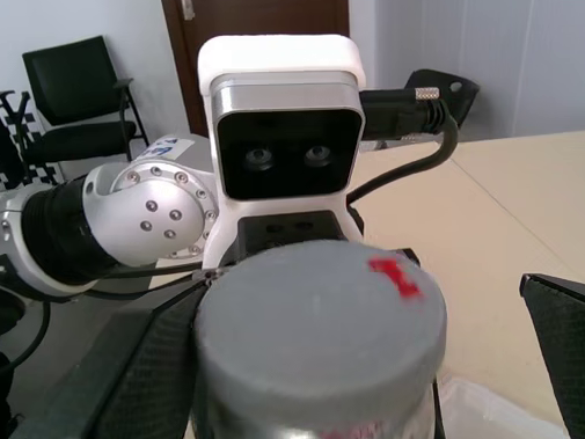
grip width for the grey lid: 44 mm.
